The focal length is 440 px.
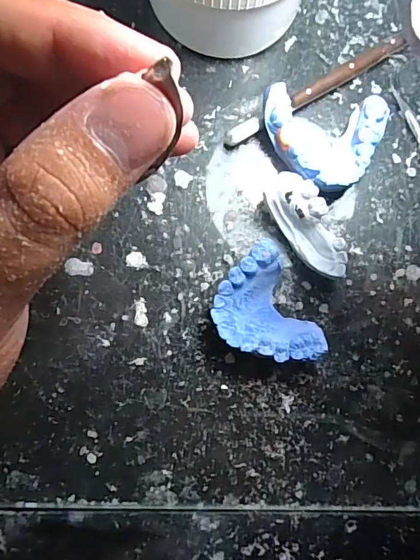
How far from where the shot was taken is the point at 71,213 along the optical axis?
0.099 meters

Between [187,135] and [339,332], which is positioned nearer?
[187,135]

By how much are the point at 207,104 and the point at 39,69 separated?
16.4cm

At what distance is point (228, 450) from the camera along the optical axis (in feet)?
0.789

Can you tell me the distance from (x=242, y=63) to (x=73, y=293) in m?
0.165

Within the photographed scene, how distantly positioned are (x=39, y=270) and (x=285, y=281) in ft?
0.550

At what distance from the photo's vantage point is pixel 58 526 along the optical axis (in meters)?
0.238

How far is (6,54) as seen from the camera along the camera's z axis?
0.348 ft

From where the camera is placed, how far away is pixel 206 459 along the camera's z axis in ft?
0.786

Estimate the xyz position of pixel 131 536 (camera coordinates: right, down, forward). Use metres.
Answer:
(-0.042, 0.137, 0.237)

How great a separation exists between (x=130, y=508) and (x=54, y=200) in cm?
20.0

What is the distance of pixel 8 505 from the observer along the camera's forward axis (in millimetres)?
238

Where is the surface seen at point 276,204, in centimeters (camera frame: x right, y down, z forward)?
(3.6, -4.1, 23.6)

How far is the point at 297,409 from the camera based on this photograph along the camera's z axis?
0.243 m

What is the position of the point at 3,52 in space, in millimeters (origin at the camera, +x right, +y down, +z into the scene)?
(-48, -53, 106)

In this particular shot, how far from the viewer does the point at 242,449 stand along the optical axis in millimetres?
240

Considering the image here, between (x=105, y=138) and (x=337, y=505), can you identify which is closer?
(x=105, y=138)

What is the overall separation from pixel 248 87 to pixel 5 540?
0.283 meters

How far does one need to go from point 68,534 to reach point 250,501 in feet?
0.323

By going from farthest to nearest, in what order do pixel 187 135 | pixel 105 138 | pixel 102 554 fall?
pixel 102 554, pixel 187 135, pixel 105 138

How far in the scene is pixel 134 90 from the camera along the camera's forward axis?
0.323 feet

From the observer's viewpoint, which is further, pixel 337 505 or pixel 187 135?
pixel 337 505

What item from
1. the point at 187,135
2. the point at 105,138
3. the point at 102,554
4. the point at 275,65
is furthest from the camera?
the point at 275,65
